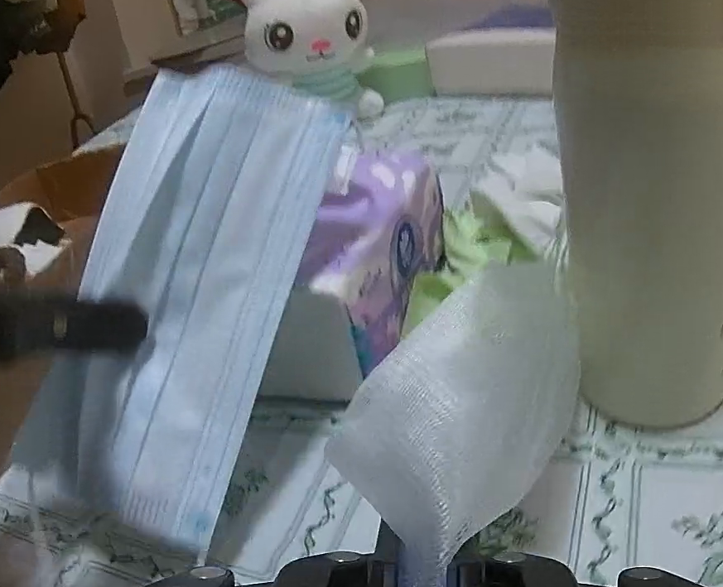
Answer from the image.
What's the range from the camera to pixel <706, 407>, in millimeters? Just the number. 209
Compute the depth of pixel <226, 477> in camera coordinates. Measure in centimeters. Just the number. 19.8
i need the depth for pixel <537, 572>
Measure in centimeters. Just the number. 8.7
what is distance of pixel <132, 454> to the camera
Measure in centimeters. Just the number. 20.7
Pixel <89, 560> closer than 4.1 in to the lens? No.
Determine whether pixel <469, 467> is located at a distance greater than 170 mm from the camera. No.
